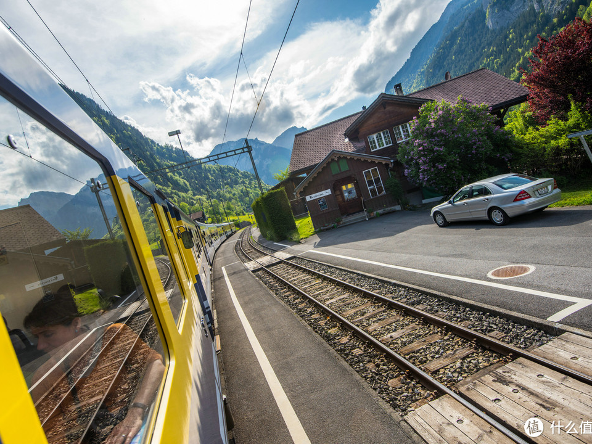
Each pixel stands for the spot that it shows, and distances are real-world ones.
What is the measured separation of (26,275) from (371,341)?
5.11 meters

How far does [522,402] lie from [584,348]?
1331mm

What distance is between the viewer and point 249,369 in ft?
19.2

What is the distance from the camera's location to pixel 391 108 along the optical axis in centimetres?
2423

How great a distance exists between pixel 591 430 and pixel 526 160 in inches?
641

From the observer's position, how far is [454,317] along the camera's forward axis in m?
5.44

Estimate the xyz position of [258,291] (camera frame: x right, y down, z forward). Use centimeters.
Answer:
(-137, 251, 1100)

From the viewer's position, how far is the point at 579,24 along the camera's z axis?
1396cm

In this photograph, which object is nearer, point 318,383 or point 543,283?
point 318,383

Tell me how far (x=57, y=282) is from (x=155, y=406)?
0.96m

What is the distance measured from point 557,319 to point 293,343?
4465 mm

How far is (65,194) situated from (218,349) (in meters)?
6.21

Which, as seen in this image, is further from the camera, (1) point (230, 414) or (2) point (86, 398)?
(1) point (230, 414)

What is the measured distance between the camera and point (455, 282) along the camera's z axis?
6827mm

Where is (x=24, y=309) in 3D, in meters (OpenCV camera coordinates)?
(-1.23, 0.39, 1.37)

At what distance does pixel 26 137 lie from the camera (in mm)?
1456

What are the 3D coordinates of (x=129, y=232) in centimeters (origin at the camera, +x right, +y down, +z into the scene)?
(-134, 8, 245)

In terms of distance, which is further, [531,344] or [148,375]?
[531,344]

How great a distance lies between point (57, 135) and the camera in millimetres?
1737

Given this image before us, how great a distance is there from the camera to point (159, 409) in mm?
1891

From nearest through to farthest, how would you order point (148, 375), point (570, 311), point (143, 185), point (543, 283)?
point (148, 375)
point (143, 185)
point (570, 311)
point (543, 283)

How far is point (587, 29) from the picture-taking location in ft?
44.8

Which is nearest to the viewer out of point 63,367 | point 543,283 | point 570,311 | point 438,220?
point 63,367
